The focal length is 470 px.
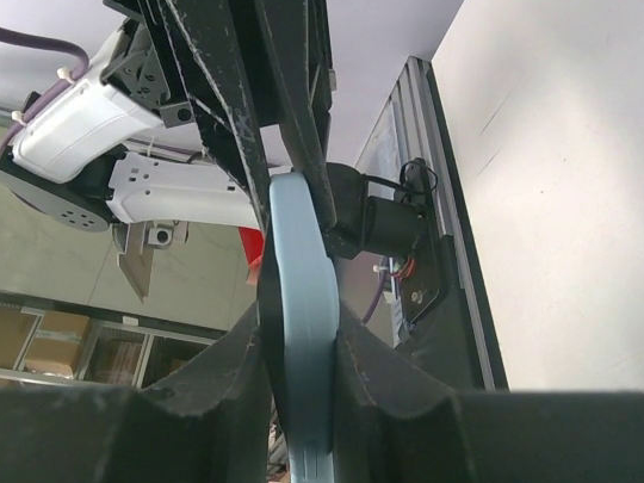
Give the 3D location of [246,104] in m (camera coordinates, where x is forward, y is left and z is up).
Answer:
(0.147, 0.024, 0.044)

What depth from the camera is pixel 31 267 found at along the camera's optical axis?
248.6 centimetres

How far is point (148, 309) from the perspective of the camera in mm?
2597

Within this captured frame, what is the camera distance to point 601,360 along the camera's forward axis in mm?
266

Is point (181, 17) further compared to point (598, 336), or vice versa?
point (598, 336)

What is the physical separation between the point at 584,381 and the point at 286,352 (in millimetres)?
241

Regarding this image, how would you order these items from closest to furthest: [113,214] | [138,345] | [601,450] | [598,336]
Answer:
1. [601,450]
2. [598,336]
3. [113,214]
4. [138,345]

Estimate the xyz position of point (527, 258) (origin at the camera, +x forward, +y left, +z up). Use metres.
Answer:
(0.346, -0.151, -0.012)

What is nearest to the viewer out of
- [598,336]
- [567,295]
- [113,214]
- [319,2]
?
[319,2]

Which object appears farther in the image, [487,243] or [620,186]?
[487,243]

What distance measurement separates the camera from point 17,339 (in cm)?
232.9

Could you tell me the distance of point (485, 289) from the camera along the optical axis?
386 mm

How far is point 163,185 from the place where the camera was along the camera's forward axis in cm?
45.9

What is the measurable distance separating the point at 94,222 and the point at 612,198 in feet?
1.49

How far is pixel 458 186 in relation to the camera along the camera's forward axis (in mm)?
470

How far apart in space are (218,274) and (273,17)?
2741mm

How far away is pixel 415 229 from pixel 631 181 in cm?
24.1

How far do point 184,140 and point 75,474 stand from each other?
770 mm

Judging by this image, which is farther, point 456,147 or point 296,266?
point 456,147

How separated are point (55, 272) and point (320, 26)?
276.9cm

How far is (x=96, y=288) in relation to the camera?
253.6cm

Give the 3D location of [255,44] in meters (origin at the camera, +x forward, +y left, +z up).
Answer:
(0.153, 0.022, 0.065)

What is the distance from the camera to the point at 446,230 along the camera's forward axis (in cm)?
47.1
